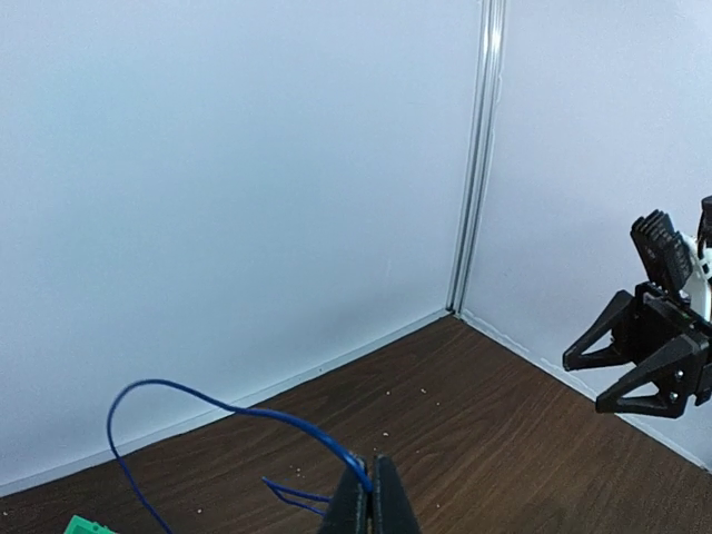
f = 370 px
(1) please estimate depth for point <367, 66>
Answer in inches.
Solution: 18.9
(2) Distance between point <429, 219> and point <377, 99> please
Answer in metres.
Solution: 0.258
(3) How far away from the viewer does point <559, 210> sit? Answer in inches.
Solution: 23.6
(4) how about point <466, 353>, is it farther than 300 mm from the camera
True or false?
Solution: True.
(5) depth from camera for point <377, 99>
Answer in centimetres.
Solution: 51.5
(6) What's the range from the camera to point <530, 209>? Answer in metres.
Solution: 0.648
